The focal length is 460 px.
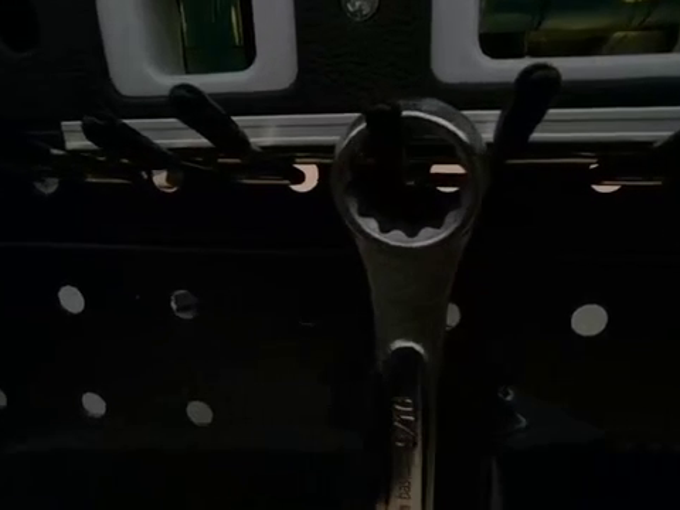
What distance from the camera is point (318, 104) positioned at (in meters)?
0.071

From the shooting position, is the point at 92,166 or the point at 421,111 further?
the point at 92,166

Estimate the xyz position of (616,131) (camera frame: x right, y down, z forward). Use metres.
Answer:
(0.041, -0.018, 0.066)

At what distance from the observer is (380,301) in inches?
2.96

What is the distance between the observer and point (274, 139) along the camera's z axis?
74 mm

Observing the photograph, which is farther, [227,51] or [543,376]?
[543,376]

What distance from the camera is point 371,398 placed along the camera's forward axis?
78 mm

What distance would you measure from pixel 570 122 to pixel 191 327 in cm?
9.7

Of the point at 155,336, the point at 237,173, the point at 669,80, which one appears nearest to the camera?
the point at 669,80

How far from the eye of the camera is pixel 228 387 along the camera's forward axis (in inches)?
4.83

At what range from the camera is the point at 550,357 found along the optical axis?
4.19 inches

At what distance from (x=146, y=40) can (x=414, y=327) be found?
0.063m

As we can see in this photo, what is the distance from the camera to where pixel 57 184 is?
112 millimetres

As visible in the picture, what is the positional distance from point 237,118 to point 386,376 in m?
0.049

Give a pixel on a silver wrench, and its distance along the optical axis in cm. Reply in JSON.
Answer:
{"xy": [400, 213], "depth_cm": 7.2}

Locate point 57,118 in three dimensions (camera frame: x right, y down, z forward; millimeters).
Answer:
(-48, -23, 79)

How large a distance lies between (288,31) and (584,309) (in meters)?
0.084

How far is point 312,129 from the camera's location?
73 mm
